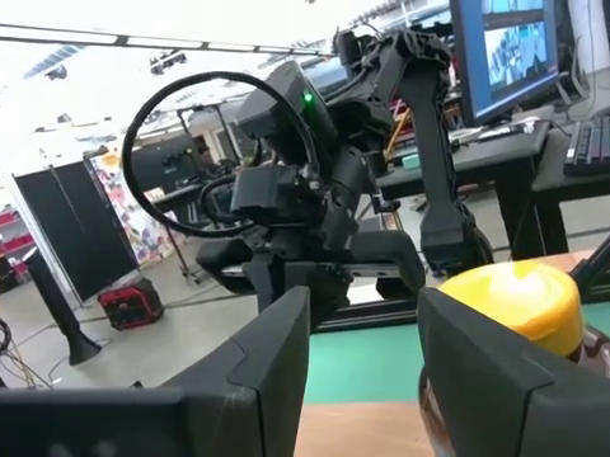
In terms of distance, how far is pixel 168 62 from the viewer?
5.353m

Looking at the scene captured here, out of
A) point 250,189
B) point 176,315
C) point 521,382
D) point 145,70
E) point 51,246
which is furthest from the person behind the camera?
point 145,70

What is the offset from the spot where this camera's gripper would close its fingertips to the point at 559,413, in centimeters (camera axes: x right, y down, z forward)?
(1.6, 0.3, -5.9)

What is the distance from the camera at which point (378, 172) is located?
3.788 feet

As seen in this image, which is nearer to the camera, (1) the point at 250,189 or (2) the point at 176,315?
(1) the point at 250,189

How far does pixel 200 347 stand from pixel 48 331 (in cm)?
220.7

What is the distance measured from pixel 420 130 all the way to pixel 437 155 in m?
0.045

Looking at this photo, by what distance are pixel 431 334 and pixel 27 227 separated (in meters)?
5.271

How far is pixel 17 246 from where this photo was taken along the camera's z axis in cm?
456.2

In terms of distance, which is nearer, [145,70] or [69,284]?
[69,284]

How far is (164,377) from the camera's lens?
275.8cm

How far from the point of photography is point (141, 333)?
3.695 m

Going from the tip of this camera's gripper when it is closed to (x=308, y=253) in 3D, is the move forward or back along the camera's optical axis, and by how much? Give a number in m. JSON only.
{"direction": "forward", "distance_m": 0.205}

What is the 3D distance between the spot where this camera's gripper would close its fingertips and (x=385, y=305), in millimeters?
650

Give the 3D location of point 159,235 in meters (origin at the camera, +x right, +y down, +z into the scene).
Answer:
(-1.826, 0.090, 5.284)

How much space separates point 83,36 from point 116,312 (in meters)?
2.370

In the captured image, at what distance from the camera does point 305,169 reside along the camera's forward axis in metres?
0.302

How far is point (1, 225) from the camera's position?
4463mm

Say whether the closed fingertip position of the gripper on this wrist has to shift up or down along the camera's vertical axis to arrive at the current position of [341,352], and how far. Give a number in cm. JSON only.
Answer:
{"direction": "down", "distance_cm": 17.9}

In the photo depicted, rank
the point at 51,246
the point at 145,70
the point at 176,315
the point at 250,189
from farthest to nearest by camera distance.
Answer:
the point at 145,70 → the point at 51,246 → the point at 176,315 → the point at 250,189

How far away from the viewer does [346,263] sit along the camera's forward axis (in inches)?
11.63

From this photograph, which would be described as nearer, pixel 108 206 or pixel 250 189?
pixel 250 189

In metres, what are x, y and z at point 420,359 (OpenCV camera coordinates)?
(0.161, 0.184, 0.566)

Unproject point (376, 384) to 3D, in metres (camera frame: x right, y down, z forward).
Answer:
(0.098, 0.212, 0.554)

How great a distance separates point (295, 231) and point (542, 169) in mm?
858

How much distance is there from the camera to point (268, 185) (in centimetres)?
28.6

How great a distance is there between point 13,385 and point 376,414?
3768mm
